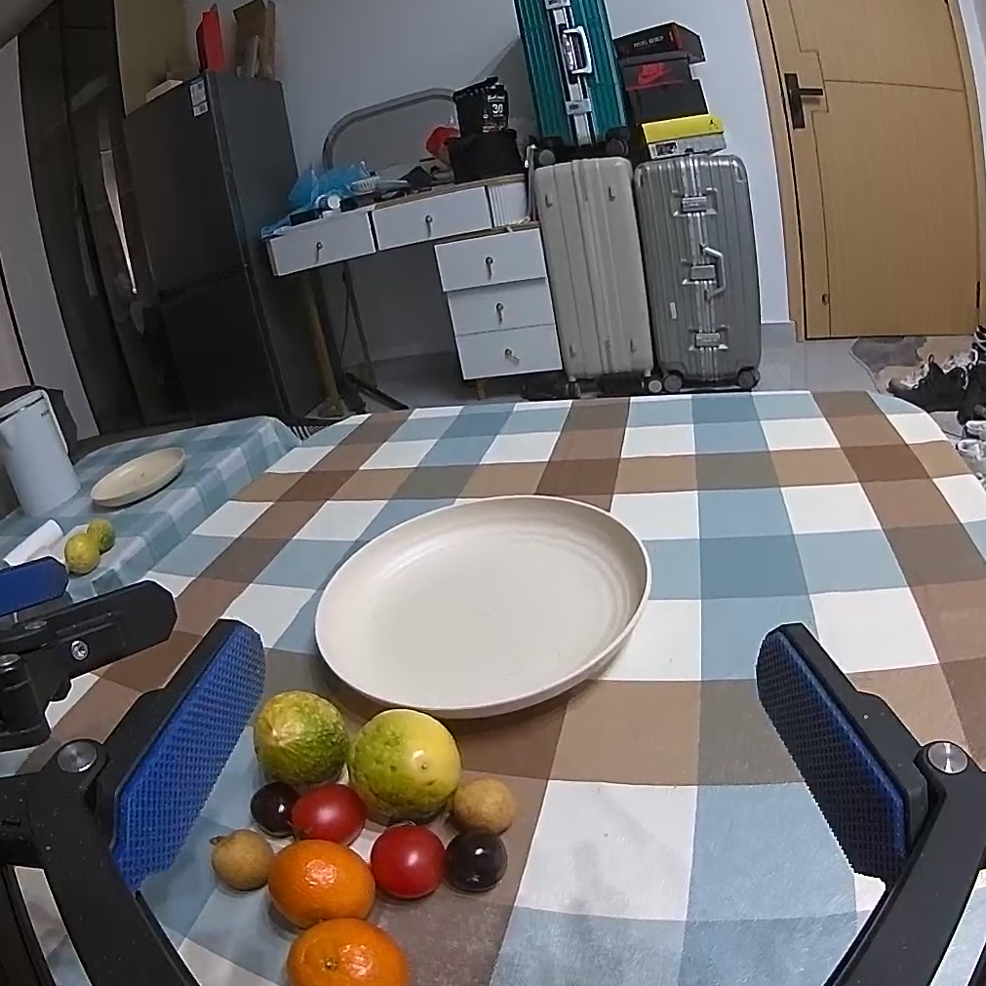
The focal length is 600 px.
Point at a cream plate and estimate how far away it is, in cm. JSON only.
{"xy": [491, 606], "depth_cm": 39.2}
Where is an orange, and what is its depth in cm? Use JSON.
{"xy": [317, 879], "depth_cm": 18.6}
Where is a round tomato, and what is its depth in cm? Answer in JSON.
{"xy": [410, 856], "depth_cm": 20.8}
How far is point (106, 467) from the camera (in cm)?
120.2
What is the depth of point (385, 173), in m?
2.42
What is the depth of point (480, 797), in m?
0.24
